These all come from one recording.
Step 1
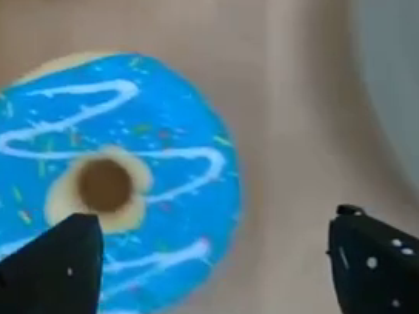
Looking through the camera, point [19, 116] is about 13 centimetres away.
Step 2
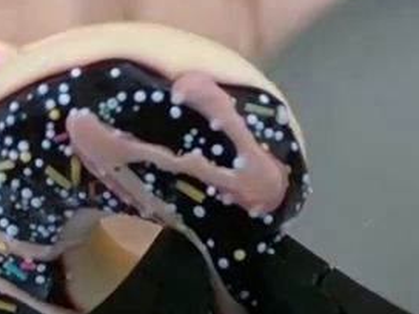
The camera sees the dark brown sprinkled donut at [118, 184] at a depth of 8 centimetres.
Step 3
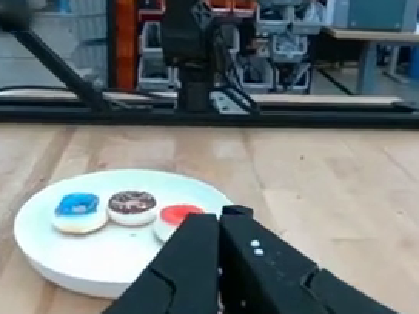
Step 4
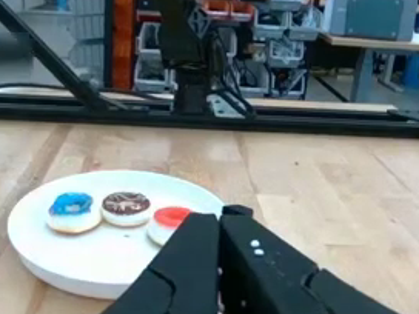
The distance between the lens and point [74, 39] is 250 centimetres.
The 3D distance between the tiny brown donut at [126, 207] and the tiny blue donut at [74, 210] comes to 5 centimetres.
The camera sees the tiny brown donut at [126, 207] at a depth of 47 centimetres.
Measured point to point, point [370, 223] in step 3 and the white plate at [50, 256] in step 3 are 30 centimetres apart.
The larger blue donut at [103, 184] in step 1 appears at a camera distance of 14 centimetres.
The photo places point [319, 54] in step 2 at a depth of 18 centimetres.
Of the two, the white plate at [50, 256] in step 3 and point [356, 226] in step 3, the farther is point [356, 226] in step 3.
